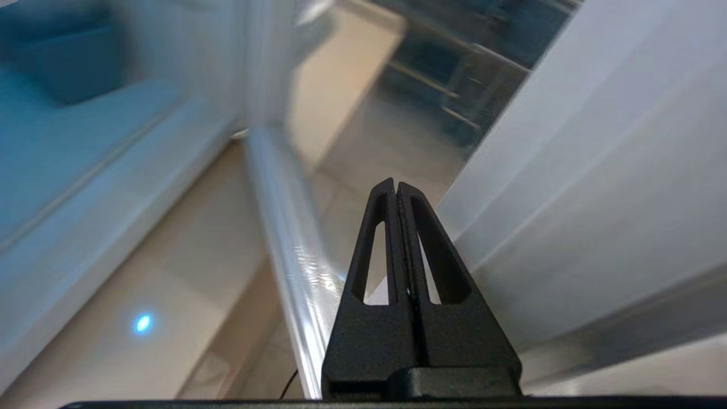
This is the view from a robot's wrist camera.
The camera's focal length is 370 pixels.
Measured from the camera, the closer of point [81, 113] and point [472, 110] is point [81, 113].
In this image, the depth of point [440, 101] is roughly 196.9 cm.
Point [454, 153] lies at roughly 201.8 cm from the camera.
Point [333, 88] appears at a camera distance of 65.8 cm.
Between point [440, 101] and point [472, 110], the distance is 17.7 cm.
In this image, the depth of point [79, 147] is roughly 39.2 cm.
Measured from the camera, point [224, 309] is 38.4 cm away.
